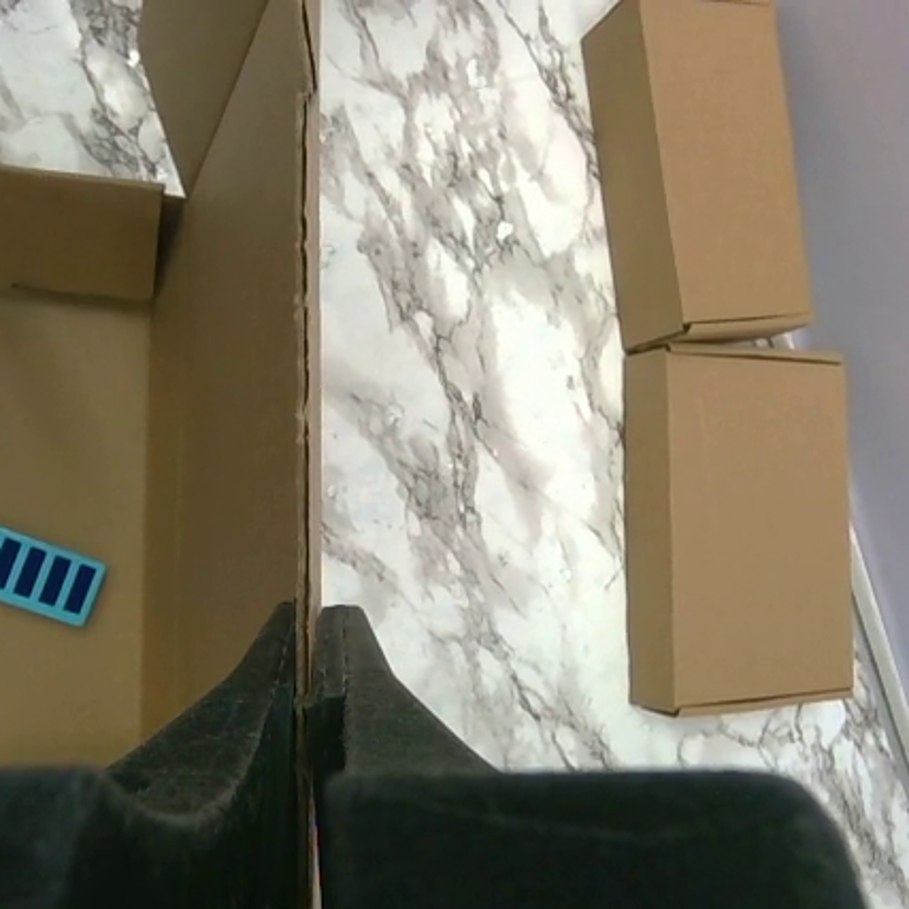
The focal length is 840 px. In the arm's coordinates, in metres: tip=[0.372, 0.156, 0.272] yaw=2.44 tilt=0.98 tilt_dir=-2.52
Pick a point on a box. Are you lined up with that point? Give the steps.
Box: pixel (684, 73)
Spot straight below the gripper: (165, 586)
Gap right in the image ≈ 0.268 m
Gap up in the image ≈ 0.264 m
Image right, in the arm's axes = (cos(yaw), sin(yaw)) = (cos(2.44), sin(2.44)) = (-0.764, 0.645)
Image up, in the arm's axes = (-sin(yaw), cos(yaw)) = (-0.645, -0.764)
Move = gap right · image right + gap up · image up = 0.268 · (-0.764, 0.645) + 0.264 · (-0.645, -0.764) = (-0.375, -0.029) m
Target = tip + move = (0.372, 0.156) + (-0.375, -0.029) = (-0.003, 0.127) m
Distance to move = √((-0.375)² + (-0.029)²) = 0.376 m
Lined up (within 0.02 m)? 0.376 ≥ 0.02, so no
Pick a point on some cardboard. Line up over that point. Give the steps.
Cardboard: pixel (3, 360)
Spot straight below the gripper: (165, 586)
Gap right in the image ≈ -0.062 m
Gap up in the image ≈ 0.097 m
Image right, in the arm's axes = (cos(yaw), sin(yaw)) = (cos(2.44), sin(2.44)) = (-0.764, 0.645)
Image up, in the arm's axes = (-sin(yaw), cos(yaw)) = (-0.645, -0.764)
Move = gap right · image right + gap up · image up = -0.062 · (-0.764, 0.645) + 0.097 · (-0.645, -0.764) = (-0.015, -0.114) m
Target = tip + move = (0.372, 0.156) + (-0.015, -0.114) = (0.357, 0.042) m
Distance to move = √((-0.015)² + (-0.114)²) = 0.115 m
Lined up before the move (within 0.02 m)? 0.115 ≥ 0.02, so no
